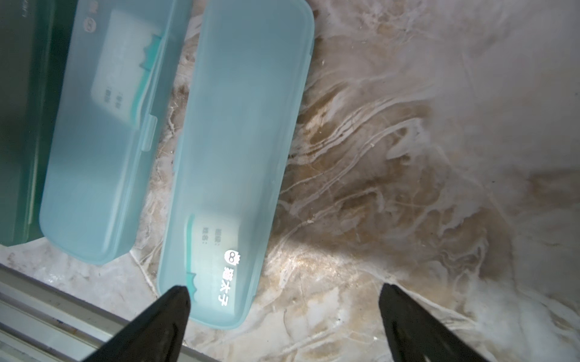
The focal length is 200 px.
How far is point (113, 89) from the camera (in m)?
0.145
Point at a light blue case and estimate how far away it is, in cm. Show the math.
Position in the image: (127, 34)
Opposite edges: (57, 113), (158, 135)
Apparent size = √((158 - 57)² + (135 - 113)²) = 103 px
Physical size ≈ 7.9 cm
Depth = focal length × physical size / apparent size = 200 × 7.9 / 103 = 15.3 cm
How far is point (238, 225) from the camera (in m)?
0.138
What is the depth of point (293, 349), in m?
0.157
